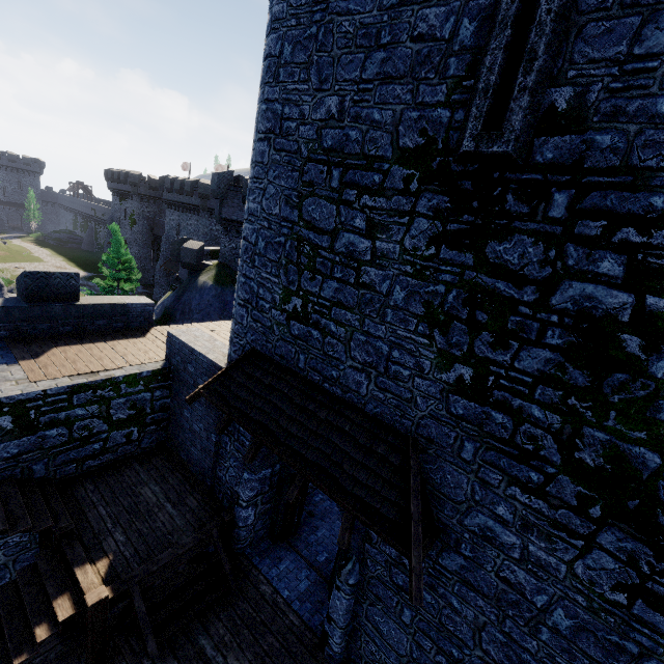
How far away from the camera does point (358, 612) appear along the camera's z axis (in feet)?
21.9

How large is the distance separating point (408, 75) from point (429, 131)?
37.4 inches

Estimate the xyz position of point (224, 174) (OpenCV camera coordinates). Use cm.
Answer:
(-802, -1174, 2480)

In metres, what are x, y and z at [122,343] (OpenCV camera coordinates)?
(-6.90, 0.39, 10.96)

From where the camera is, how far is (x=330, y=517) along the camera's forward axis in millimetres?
10555

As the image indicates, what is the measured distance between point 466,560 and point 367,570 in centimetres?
214

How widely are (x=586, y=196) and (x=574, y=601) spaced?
5.09 m

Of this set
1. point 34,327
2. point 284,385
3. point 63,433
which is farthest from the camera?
point 34,327

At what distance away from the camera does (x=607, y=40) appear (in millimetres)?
3596

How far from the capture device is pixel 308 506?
10.8m

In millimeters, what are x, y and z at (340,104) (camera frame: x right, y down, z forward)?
(152, -3933, 5734)

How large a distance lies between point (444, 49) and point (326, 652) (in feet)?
36.4

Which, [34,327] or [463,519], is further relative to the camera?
[34,327]

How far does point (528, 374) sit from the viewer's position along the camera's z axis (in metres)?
4.38

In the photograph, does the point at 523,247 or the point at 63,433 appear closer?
the point at 523,247

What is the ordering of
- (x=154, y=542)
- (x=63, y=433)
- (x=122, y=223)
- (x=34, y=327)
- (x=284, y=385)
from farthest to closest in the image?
(x=122, y=223), (x=34, y=327), (x=63, y=433), (x=154, y=542), (x=284, y=385)

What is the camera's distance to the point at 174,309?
85.0ft

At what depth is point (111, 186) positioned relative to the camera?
186ft

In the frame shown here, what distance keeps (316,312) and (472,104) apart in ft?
13.2

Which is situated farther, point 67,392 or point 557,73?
point 67,392

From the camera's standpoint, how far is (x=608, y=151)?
368 cm

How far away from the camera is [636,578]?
390 cm

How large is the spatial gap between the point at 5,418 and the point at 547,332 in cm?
1075
